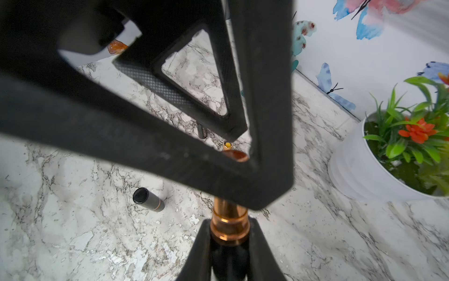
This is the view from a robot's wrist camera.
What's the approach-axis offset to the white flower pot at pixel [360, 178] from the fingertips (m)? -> 0.125 m
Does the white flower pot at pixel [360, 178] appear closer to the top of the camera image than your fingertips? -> Yes
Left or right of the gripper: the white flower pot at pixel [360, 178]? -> Right
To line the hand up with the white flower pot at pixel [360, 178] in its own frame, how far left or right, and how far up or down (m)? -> Right: 0.201 m, down: 0.065 m
